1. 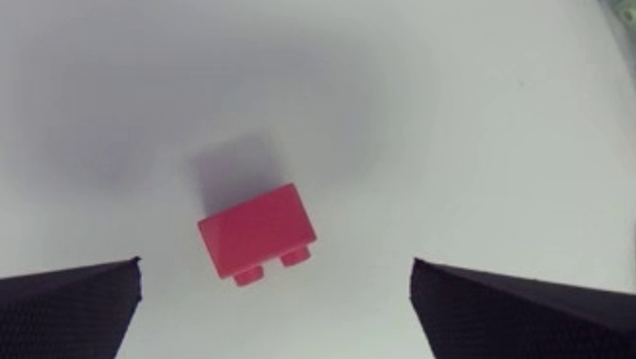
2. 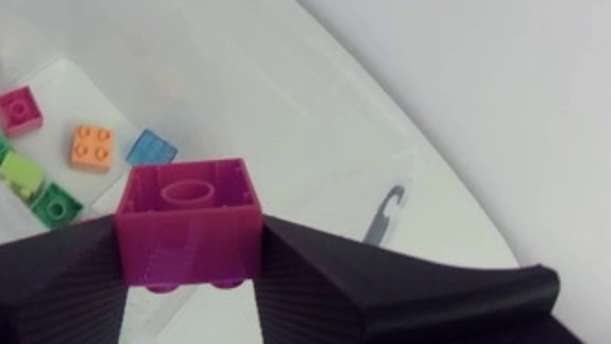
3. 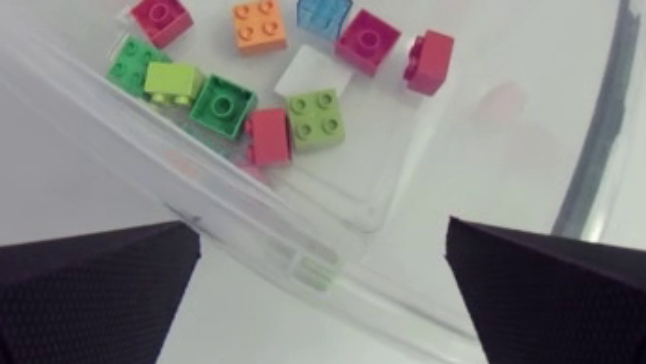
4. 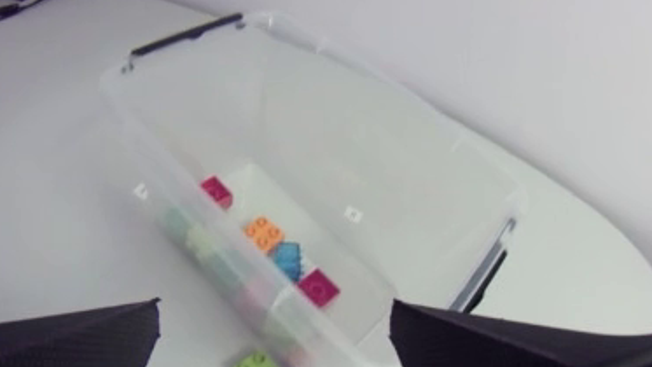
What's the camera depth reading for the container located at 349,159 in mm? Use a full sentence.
Looking through the camera, the container located at 349,159 is about 364 mm away.
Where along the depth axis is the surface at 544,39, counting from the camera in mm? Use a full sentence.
The distance from the camera to the surface at 544,39 comes out to 462 mm.
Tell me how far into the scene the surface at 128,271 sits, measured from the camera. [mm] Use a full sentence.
The camera is separated from the surface at 128,271 by 339 mm.
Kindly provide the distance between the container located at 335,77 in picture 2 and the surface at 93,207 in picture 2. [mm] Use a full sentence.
Going straight from the container located at 335,77 in picture 2 to the surface at 93,207 in picture 2 covers 207 mm.
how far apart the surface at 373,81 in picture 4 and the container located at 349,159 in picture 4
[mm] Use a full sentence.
The estimated distance from the container located at 349,159 in picture 4 to the surface at 373,81 in picture 4 is 79 mm.
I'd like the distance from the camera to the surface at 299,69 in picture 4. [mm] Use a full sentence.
The picture puts the surface at 299,69 in picture 4 at a depth of 338 mm.
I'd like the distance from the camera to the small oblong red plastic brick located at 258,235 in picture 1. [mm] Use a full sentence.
The depth of the small oblong red plastic brick located at 258,235 in picture 1 is 129 mm.
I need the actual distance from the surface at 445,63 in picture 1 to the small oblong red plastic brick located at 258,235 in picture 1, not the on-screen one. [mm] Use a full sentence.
Measured point to point, the surface at 445,63 in picture 1 and the small oblong red plastic brick located at 258,235 in picture 1 are 109 mm apart.
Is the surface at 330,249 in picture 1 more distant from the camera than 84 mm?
yes
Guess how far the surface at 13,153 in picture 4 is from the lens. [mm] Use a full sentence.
The camera is separated from the surface at 13,153 in picture 4 by 391 mm.
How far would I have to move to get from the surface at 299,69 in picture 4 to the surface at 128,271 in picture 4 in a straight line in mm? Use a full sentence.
The segment joining the surface at 299,69 in picture 4 and the surface at 128,271 in picture 4 has a length of 247 mm.
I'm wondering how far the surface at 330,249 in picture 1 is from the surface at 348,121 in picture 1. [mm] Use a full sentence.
Measured in 3D, the distance from the surface at 348,121 in picture 1 to the surface at 330,249 in picture 1 is 49 mm.
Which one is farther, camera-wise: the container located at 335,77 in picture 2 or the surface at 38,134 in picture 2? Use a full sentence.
Of the pair the container located at 335,77 in picture 2 and the surface at 38,134 in picture 2, the one farther out is the surface at 38,134 in picture 2.
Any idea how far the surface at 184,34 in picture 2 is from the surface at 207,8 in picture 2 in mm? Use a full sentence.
In the real scene, the surface at 184,34 in picture 2 and the surface at 207,8 in picture 2 are separated by 28 mm, point to point.
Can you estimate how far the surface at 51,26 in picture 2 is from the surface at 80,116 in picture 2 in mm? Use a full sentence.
The Euclidean distance from the surface at 80,116 in picture 2 to the surface at 51,26 in picture 2 measures 81 mm.
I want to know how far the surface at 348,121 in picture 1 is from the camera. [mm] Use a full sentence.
The surface at 348,121 in picture 1 sits 170 mm from the camera.
